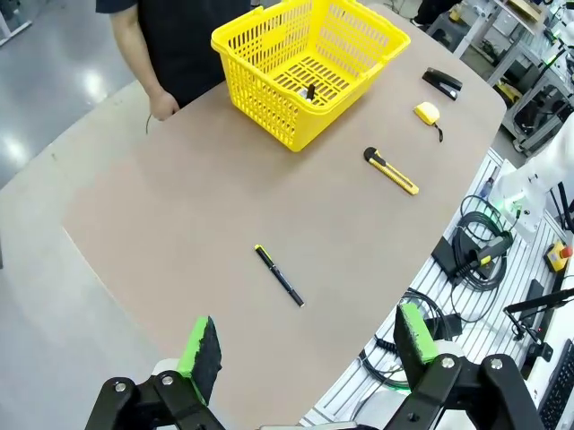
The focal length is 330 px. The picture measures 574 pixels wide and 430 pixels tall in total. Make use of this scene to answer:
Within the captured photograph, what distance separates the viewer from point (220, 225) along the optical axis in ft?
1.894

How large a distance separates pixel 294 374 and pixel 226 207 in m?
0.322

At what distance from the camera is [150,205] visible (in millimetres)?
570

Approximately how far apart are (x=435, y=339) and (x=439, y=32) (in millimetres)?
2407

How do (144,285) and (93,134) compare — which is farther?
(93,134)

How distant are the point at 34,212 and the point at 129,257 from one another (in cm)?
133.0

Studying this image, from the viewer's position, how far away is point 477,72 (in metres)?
2.229

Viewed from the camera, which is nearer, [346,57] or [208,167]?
[208,167]

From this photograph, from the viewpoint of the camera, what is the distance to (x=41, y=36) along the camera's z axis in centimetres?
187.0

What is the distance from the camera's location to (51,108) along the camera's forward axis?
1628 millimetres

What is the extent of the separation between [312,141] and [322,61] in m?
0.252

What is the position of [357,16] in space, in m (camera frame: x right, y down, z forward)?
(0.161, -0.446, 0.615)

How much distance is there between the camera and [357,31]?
64.7 centimetres

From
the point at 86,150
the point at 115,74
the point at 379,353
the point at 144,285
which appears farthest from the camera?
the point at 115,74

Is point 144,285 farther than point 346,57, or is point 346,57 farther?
point 346,57

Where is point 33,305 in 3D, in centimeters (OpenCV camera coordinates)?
(-121.2, 42.7, 118.7)

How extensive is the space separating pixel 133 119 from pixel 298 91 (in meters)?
1.324

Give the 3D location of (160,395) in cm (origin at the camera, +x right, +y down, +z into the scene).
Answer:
(-3.9, 5.6, 8.6)

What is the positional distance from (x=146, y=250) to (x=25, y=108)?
6.592 ft

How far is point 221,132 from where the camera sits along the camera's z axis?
2.125 ft

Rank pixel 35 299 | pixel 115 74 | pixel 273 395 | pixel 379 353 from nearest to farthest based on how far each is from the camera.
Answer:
1. pixel 273 395
2. pixel 379 353
3. pixel 35 299
4. pixel 115 74

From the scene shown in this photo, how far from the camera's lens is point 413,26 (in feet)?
3.056

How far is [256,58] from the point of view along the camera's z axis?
0.631 m
